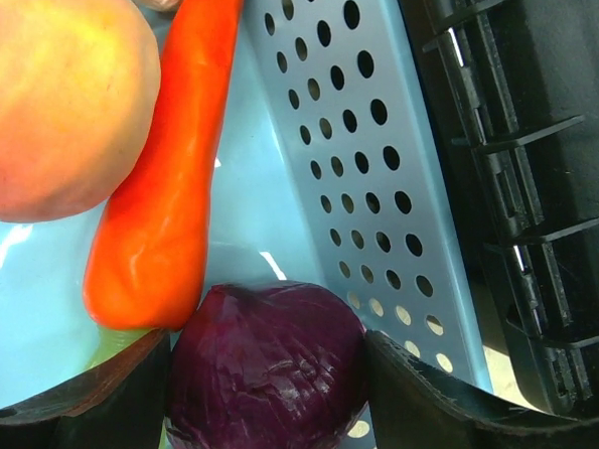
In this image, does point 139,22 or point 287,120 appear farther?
point 287,120

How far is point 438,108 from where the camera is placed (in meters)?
0.12

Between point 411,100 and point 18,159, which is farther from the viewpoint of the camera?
point 411,100

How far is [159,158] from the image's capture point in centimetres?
14.3

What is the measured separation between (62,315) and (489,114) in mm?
158

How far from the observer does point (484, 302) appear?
0.13 meters

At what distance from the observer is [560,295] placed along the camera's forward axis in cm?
11.7

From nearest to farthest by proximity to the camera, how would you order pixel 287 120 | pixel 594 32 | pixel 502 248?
pixel 594 32 < pixel 502 248 < pixel 287 120

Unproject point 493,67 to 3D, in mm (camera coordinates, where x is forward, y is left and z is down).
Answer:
(103, -44, -36)

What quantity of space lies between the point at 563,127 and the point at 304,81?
0.09 metres

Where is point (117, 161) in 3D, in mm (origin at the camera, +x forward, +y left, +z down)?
(113, 48, -17)

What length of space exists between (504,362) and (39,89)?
149 millimetres

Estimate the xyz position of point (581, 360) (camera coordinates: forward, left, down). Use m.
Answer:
(0.122, -0.077, 0.037)

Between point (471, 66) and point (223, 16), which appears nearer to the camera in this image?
point (471, 66)

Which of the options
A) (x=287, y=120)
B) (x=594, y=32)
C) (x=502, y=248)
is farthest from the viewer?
(x=287, y=120)

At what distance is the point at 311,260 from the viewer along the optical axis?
0.670 ft

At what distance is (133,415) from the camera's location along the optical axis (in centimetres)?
8.6

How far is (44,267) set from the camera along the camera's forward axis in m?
0.16

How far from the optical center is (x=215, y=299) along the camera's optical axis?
126 millimetres

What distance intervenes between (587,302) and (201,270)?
0.11m

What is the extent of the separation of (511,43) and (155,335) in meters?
0.12

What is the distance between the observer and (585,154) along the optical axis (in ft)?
0.33
